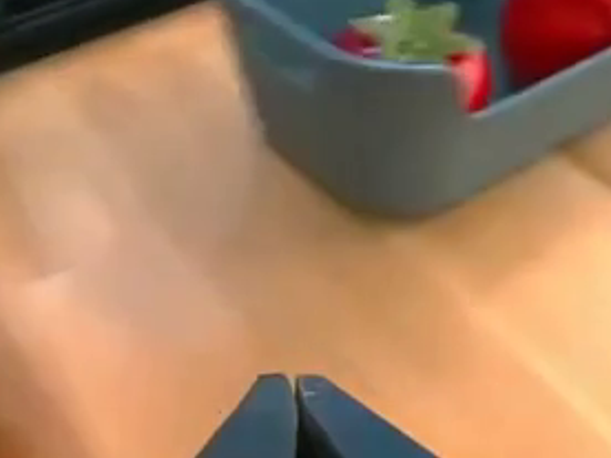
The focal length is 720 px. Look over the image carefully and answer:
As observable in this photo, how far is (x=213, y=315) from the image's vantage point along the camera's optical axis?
26.2 centimetres

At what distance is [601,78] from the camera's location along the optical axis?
29.6cm

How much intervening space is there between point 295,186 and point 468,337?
0.10 metres

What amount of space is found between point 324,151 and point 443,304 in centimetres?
7.8

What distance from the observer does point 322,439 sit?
0.08 meters

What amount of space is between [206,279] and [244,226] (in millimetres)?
33

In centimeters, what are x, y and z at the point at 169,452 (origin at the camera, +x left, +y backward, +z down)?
(4.3, -22.1, 7.1)

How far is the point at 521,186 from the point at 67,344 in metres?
0.19

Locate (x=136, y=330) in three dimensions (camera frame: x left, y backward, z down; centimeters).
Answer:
(6.3, -25.8, 3.8)

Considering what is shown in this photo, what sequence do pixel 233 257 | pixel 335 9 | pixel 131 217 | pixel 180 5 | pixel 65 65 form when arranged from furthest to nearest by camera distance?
pixel 180 5
pixel 65 65
pixel 335 9
pixel 131 217
pixel 233 257

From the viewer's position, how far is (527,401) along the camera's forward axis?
231mm

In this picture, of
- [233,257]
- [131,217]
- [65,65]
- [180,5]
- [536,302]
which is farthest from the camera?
[180,5]

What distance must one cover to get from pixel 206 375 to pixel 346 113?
107mm

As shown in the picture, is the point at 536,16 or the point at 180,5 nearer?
the point at 536,16

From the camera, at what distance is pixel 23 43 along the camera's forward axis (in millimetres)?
403

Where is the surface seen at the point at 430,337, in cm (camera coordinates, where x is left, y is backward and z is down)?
(-4.3, -25.2, 3.8)

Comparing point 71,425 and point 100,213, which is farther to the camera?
point 100,213

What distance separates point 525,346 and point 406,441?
0.18 meters

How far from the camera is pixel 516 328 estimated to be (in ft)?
0.83

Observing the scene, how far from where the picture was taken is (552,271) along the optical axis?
0.27 m

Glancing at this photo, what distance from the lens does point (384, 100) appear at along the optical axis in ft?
0.82

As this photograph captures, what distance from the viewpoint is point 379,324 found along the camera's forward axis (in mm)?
257

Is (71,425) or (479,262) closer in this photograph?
(71,425)
